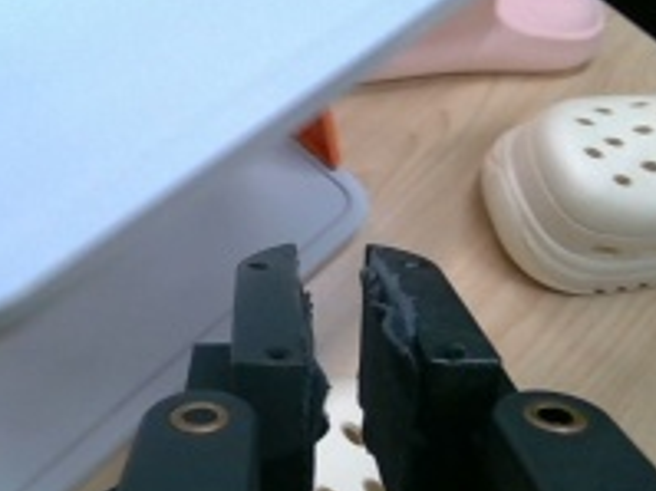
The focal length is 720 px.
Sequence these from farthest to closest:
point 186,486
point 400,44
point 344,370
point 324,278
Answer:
point 324,278 → point 344,370 → point 400,44 → point 186,486

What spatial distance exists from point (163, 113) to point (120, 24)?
27 mm

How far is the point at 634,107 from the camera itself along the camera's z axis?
1.315ft

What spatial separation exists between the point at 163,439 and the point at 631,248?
1.150ft

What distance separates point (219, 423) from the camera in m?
0.072

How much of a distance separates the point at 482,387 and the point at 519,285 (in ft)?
1.046

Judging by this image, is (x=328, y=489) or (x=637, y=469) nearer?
(x=637, y=469)

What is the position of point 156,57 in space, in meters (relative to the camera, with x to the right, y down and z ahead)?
(-0.039, -0.042, 0.160)

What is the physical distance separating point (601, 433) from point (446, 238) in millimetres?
322

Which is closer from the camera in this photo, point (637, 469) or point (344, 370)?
point (637, 469)

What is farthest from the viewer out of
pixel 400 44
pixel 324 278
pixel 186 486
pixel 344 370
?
pixel 324 278

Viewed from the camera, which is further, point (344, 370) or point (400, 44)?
point (344, 370)

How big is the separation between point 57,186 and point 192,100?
0.037 m

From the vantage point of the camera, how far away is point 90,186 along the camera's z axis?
0.135 m

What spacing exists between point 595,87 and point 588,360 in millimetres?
218

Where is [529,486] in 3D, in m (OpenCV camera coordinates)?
(0.018, 0.022, 0.067)

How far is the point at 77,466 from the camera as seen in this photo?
257 millimetres

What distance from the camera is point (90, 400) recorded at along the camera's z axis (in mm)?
273

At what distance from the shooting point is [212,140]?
150mm

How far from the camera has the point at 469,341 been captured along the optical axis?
0.280 ft

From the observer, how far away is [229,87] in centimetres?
16.2

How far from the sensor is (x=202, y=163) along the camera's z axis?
0.478ft

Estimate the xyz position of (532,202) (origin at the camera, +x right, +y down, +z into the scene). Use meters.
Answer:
(0.100, -0.020, 0.367)
